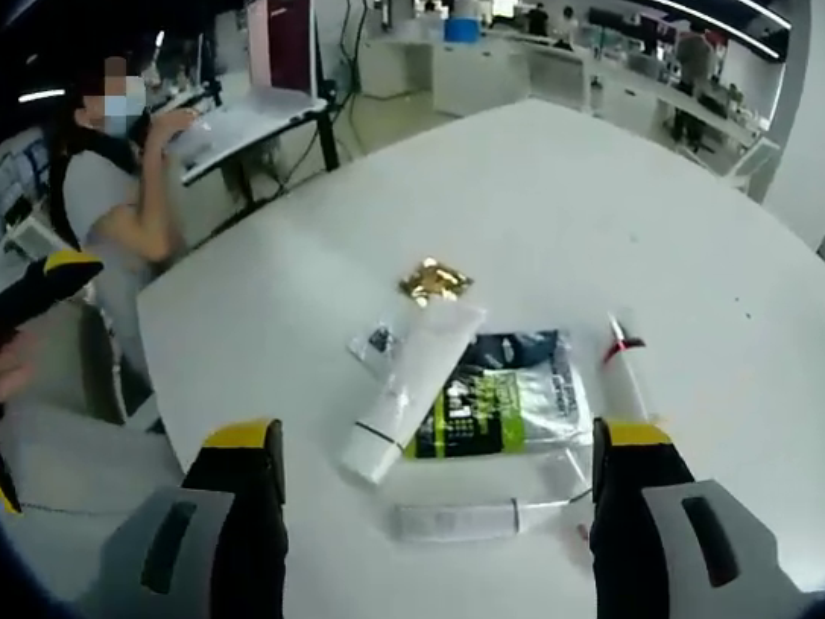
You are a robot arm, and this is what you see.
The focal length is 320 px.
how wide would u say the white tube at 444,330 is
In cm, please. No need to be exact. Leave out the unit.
4

